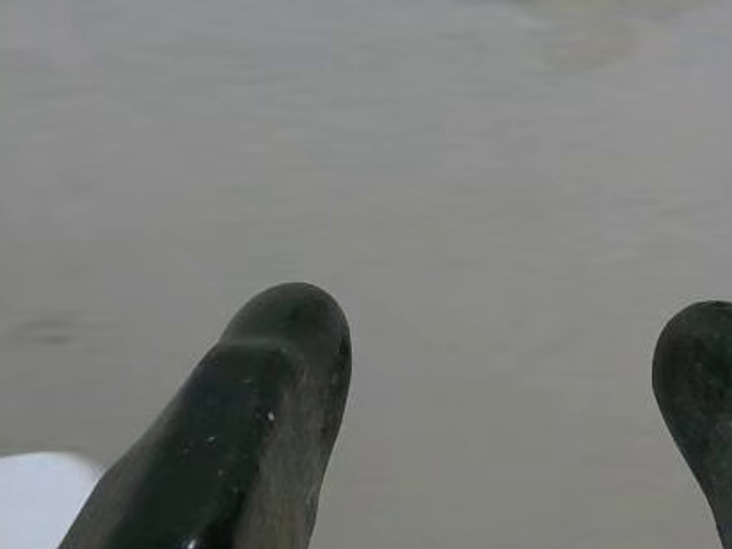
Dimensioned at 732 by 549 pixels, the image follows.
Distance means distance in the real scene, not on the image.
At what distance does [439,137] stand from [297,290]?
22.4 cm

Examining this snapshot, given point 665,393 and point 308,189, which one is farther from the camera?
point 308,189

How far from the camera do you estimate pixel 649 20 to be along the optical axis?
0.293 m

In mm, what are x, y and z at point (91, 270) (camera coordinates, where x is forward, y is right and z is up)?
(332, -118, 1)

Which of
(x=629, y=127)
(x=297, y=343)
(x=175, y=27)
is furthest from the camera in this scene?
(x=629, y=127)

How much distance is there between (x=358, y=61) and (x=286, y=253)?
0.093 meters

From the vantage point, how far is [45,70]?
0.284 m

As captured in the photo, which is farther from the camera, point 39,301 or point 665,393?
point 39,301

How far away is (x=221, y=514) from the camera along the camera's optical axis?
2.35 inches

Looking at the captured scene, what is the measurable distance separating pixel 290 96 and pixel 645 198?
0.577ft

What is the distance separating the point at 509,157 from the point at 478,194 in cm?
2.2

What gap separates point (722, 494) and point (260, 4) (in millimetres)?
246

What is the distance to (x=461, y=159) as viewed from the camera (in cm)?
31.9

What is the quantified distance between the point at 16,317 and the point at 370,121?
17.9cm

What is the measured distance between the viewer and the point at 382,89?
29.9cm

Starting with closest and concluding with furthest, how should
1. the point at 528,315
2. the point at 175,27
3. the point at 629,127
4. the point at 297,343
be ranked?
the point at 297,343
the point at 175,27
the point at 629,127
the point at 528,315

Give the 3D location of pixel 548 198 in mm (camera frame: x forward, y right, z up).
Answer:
(335, 86, 36)

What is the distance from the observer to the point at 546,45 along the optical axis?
0.294 m

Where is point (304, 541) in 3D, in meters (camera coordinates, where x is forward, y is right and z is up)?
(0.084, -0.007, -0.031)

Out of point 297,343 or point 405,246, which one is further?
point 405,246

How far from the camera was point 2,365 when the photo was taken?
0.353 meters

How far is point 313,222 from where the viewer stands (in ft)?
1.079

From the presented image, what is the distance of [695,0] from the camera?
29.0 cm
